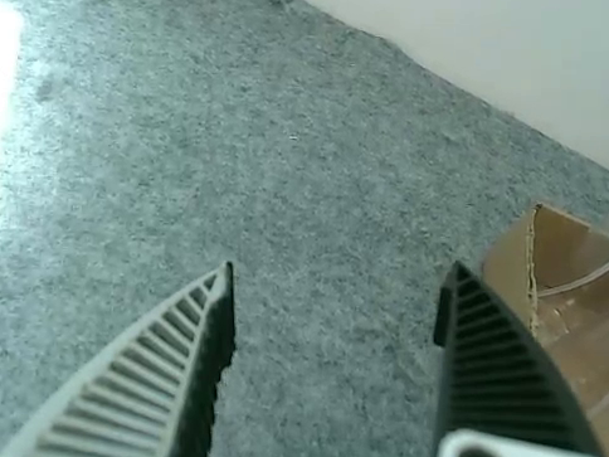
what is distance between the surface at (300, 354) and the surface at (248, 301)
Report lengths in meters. The real-world distance between the surface at (300, 354) and the surface at (248, 301) is approximately 0.042 m.
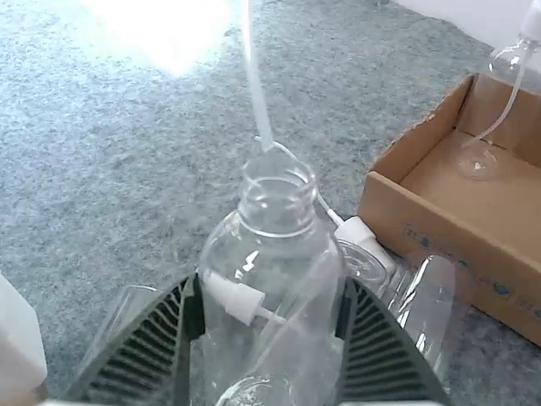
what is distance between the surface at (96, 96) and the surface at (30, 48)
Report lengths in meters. The real-world distance between the surface at (96, 96) and the surface at (30, 48) is approximately 0.125 m.
